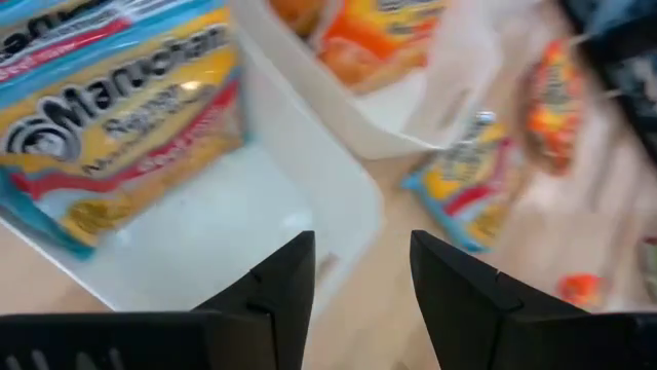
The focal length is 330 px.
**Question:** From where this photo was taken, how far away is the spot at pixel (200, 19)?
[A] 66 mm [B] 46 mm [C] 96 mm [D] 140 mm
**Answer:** D

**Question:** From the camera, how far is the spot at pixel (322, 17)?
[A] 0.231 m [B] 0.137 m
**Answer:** A

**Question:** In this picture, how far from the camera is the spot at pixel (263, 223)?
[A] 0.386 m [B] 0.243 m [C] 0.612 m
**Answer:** B

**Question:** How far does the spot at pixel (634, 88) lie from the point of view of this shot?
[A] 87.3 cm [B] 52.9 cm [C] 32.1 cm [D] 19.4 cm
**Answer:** B

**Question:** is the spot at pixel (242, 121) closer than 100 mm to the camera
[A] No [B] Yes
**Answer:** A

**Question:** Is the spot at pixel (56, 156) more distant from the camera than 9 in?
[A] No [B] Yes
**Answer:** A

